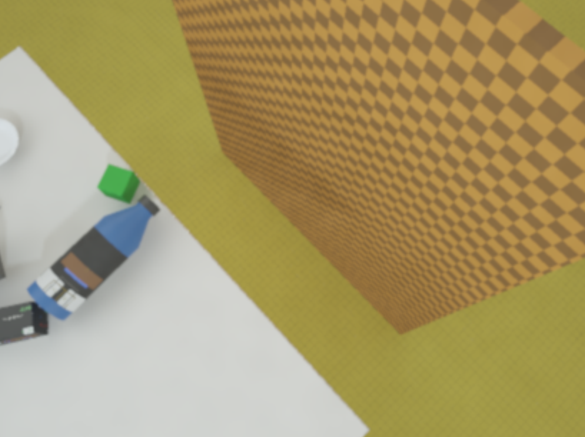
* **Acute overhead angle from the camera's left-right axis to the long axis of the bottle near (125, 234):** 48°
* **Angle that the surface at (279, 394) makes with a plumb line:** 90°
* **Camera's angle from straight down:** 17°
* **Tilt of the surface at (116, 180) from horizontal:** 0°
